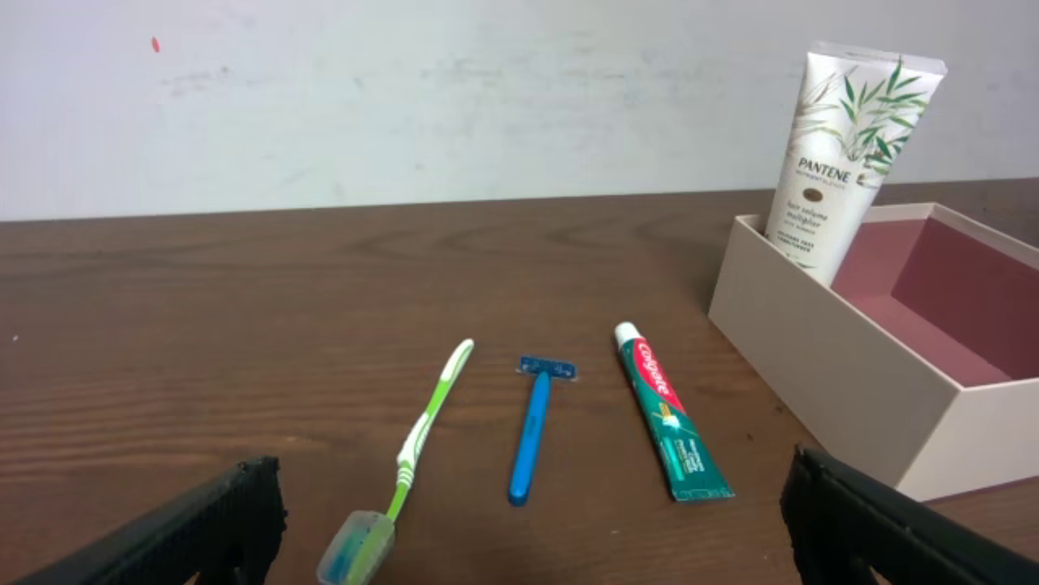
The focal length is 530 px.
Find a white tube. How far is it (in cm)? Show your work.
Pixel: (867, 88)
Opposite edges: (792, 123), (885, 174)
Size in the image = sqrt((885 - 792)**2 + (174 - 123)**2) = 106 px
Actual size ~ 6.1 cm
Distance = focal length * actual size / size in the image = 530 * 6.1 / 106 = 30.5 cm
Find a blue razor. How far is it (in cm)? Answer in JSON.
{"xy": [546, 368], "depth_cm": 36.5}
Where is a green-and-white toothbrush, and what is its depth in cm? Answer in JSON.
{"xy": [362, 541], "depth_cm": 24.7}
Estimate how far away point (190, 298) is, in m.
0.43
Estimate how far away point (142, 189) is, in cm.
54.1
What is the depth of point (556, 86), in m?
0.57
